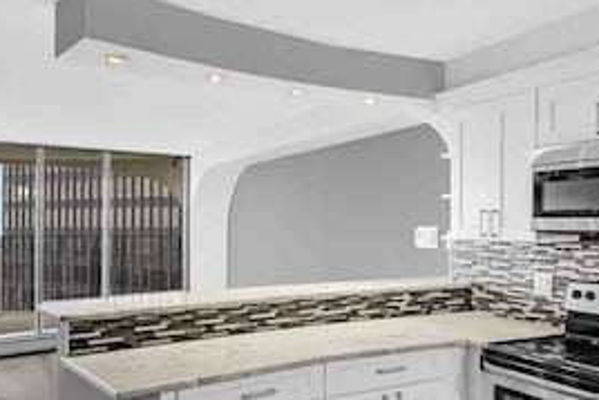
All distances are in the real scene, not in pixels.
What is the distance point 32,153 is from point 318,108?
379 cm

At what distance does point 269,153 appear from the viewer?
6.74 meters

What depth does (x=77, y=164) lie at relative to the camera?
26.5 ft

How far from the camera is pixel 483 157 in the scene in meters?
3.53

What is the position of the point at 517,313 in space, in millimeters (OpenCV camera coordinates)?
(1159, 614, 3555)

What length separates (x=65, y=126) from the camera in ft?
20.8

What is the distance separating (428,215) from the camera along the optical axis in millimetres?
5493

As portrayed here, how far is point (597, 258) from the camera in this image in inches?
124

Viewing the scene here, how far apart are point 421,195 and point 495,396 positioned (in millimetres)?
2925

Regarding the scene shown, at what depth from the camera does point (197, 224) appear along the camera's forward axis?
322 inches

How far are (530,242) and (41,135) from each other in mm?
5153

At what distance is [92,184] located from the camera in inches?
323

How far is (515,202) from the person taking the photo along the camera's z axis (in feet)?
11.0

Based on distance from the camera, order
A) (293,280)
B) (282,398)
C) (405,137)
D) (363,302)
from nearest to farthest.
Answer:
(282,398), (363,302), (405,137), (293,280)

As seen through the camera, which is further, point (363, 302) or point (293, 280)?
point (293, 280)

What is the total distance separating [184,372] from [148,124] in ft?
13.7

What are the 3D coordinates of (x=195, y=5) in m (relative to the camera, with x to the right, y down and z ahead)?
(-0.43, -0.79, 2.96)

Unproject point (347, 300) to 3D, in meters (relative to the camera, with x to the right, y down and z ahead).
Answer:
(0.25, 0.53, 3.45)

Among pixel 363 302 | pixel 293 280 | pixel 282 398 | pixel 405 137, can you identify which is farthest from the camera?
pixel 293 280

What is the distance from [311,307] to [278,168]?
429 cm

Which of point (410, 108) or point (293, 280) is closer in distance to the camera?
point (410, 108)

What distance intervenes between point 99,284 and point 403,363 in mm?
6158
